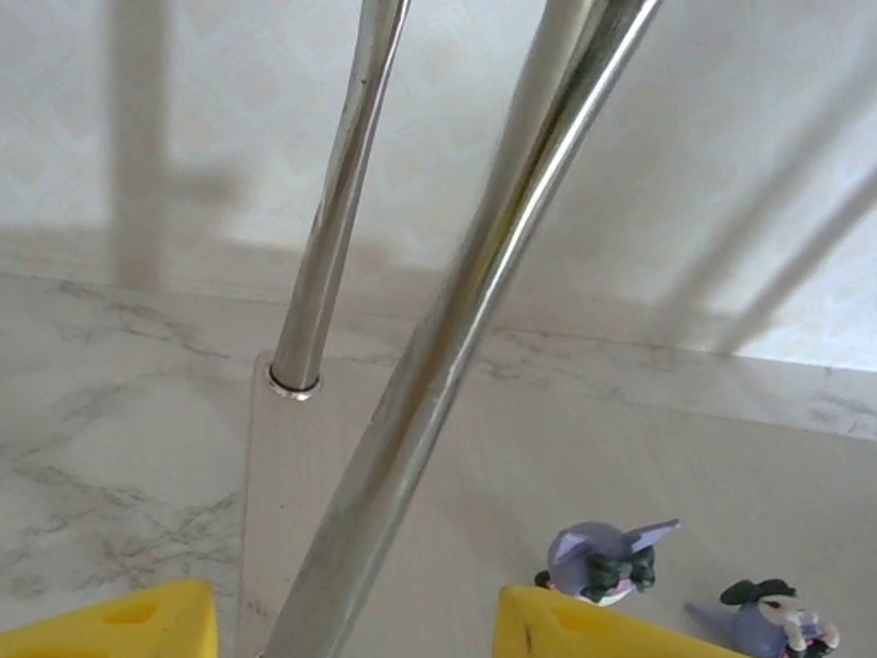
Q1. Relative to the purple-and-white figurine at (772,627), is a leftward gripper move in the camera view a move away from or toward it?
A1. Away from.

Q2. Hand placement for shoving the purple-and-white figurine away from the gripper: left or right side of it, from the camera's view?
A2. Left.

